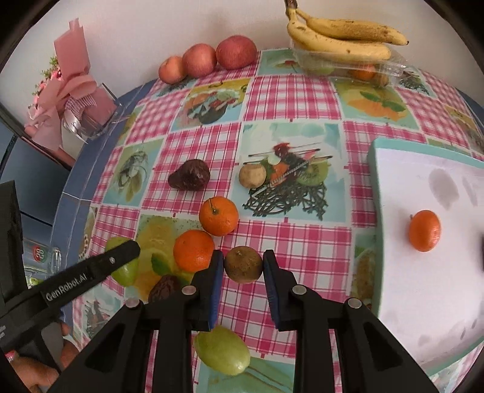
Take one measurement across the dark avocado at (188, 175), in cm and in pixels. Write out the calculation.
Real size ≈ 3.5 cm
Edges: (180, 165), (201, 190)
Size in the image = √((201 − 180)² + (190 − 165)²) = 33 px
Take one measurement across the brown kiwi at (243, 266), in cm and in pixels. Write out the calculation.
Real size ≈ 2.7 cm
Edges: (243, 245), (243, 284)
Size in the image = 284 − 245 = 39 px
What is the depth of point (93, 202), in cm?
28.0
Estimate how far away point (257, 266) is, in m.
0.116
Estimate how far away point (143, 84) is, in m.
0.423
